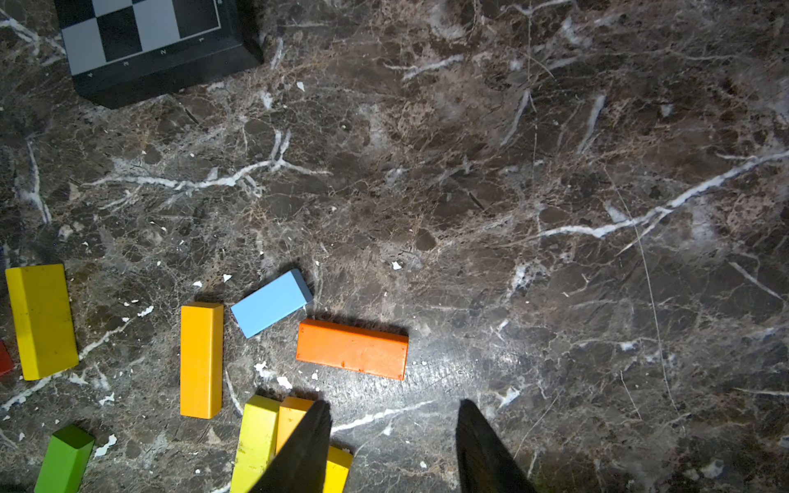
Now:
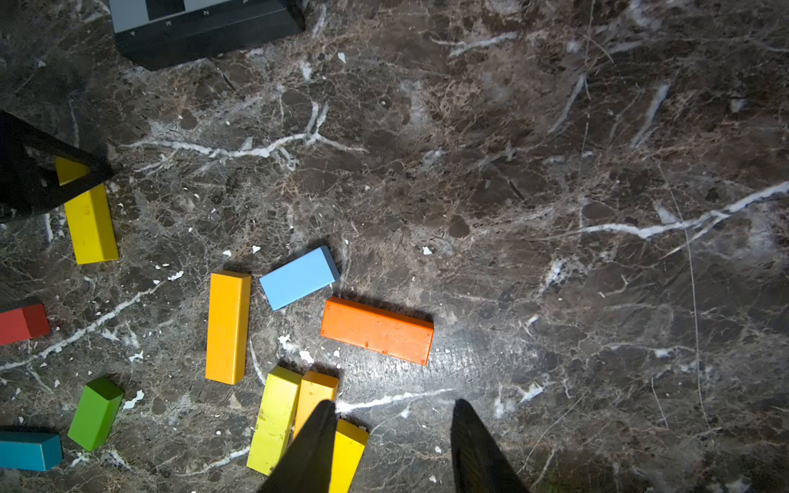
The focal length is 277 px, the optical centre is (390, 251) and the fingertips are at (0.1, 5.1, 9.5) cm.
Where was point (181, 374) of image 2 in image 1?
[155, 413]
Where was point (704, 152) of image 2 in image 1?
[643, 153]
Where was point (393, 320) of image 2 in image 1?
[368, 337]
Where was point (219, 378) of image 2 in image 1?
[195, 413]
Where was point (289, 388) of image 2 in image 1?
[267, 416]
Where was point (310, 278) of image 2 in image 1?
[282, 302]
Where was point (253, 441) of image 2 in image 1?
[234, 476]
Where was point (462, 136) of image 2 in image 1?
[420, 153]
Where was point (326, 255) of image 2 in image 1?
[296, 278]
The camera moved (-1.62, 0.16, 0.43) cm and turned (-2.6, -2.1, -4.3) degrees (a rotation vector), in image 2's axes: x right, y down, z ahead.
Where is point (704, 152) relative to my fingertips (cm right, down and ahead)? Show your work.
Same point in image 1: (643, 153)
Lens distortion: small
Without the rotation = (643, 153) rotated by (2.6, 2.1, 4.3) degrees = (674, 156)
Parallax in x = 674 - 704 = -30 px
Pixels from centre = 674 - 390 = 284 px
Depth = (focal length * move right - pixels from centre * move ahead) / parallax = (277 * (-1.62) - 284 * 0.43) / (-30) = (-448.74 - 122.12) / (-30) = -570.86 / (-30) = 19.0 cm
Right of the camera ≈ 21.7 cm
Down from the camera ≈ -6.4 cm
Offset = (right, down, depth) - fingertips = (21.7, -6.4, 19.0) - (0.1, 5.1, 9.5) = (21.6, -11.5, 9.5) cm
Would the fingertips close on that exact spot? no
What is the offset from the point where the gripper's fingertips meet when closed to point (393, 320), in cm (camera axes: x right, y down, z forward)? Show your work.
Same point in image 1: (368, 337)
Lens distortion: small
Without the rotation = (368, 337) rotated by (2.6, 2.1, 4.3) degrees = (373, 322)
Parallax in x = 373 - 393 = -20 px
Pixels from centre = 373 - 390 = -17 px
Depth = (focal length * move right - pixels from centre * move ahead) / parallax = (277 * (-1.62) - (-17) * 0.43) / (-20) = (-448.74 - (-7.31)) / (-20) = -441.43 / (-20) = 22.1 cm
Right of the camera ≈ 0.3 cm
Down from the camera ≈ 5.1 cm
Offset = (right, down, depth) - fingertips = (0.3, 5.1, 22.1) - (0.1, 5.1, 9.5) = (0.2, 0.0, 12.6) cm
Would the fingertips close on that exact spot? no
